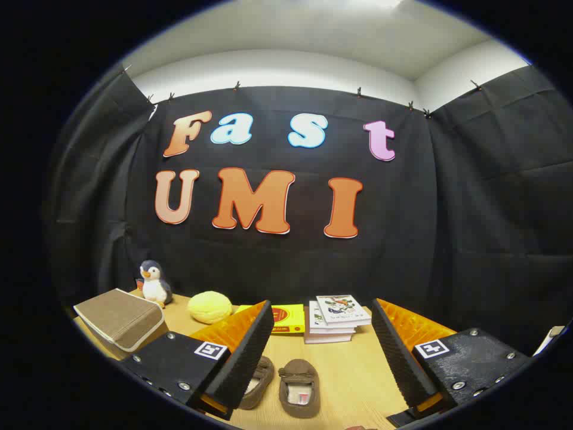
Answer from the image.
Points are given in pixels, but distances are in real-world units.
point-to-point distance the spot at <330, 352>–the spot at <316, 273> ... 44 centimetres.
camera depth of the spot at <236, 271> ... 85 centimetres.
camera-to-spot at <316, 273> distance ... 84 centimetres.
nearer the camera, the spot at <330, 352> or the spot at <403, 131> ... The spot at <330, 352>.
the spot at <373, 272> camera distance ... 83 centimetres.
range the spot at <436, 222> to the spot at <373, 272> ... 47 centimetres.
